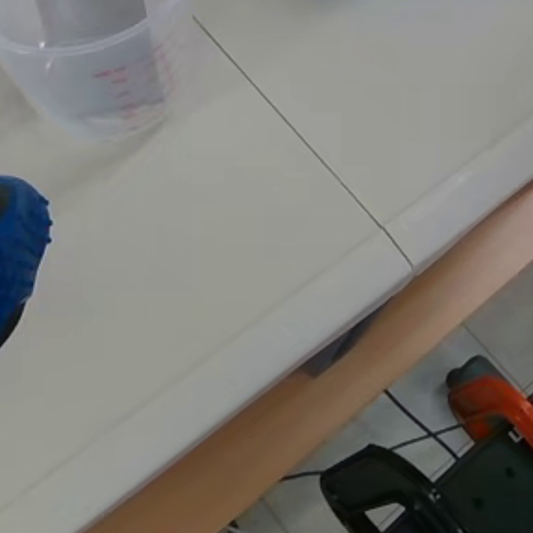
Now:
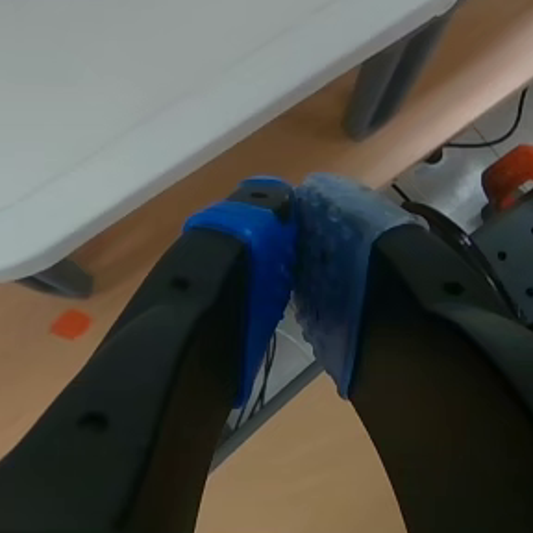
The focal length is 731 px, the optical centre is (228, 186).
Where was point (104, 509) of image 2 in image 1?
on the gripper
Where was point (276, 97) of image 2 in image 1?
[226, 411]
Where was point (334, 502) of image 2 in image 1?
out of view
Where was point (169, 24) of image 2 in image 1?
[108, 330]
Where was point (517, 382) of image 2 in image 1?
on the gripper
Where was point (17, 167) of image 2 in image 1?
out of view
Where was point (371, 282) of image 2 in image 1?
on the gripper
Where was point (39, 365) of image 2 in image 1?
out of view
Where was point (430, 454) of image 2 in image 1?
on the gripper
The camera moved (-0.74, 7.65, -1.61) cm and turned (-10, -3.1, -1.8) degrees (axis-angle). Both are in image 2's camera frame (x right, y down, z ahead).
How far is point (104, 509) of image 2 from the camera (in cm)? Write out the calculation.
Match in image 1: it moves with the camera, so can't triangulate
Depth by eye: about 6.0 cm
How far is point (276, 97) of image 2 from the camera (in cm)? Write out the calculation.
Match in image 1: (226, 411)
Lens distortion: small
Without the rotation = (226, 411) rotated by (10, 3.1, 1.8) degrees = (260, 278)
Shift in y = 278 - 97 = 181 px
Pixels from centre = 278 - 186 = 92 px
Depth = (focal length * move down - pixels from centre * move ahead) / shift = (731 * 7.65 - 92 * (-1.61)) / 181 = (5592.15 - (-148.12)) / 181 = 5740.27 / 181 = 31.7 cm
